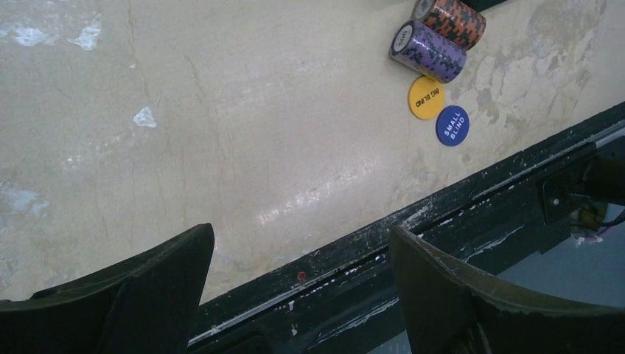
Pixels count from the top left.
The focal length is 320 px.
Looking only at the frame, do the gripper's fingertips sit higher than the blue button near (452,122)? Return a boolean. False.
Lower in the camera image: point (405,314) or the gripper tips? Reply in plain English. Point (405,314) is lower in the camera image.
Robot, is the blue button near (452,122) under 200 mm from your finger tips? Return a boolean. False
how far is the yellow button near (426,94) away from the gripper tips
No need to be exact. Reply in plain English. Distance from the claw tips to the yellow button near (426,94) is estimated at 0.27 m.
